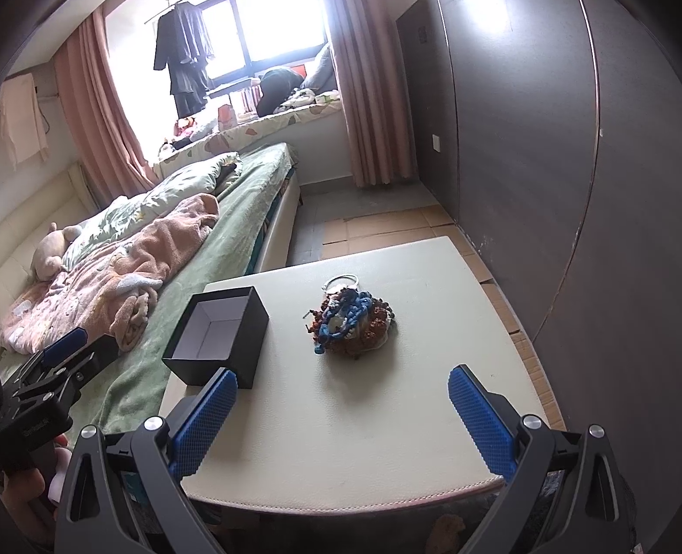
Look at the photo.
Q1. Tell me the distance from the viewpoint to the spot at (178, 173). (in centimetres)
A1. The depth is 97.4 centimetres.

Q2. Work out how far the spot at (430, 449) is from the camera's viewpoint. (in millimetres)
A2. It's 190 millimetres away.

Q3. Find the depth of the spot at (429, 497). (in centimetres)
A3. The camera is 15.3 centimetres from the spot at (429, 497).

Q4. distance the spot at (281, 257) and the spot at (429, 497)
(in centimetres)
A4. That's roughly 97.3 centimetres.

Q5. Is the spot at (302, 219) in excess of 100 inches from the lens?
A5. no

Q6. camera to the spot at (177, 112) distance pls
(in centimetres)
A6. The camera is 164.3 centimetres from the spot at (177, 112).

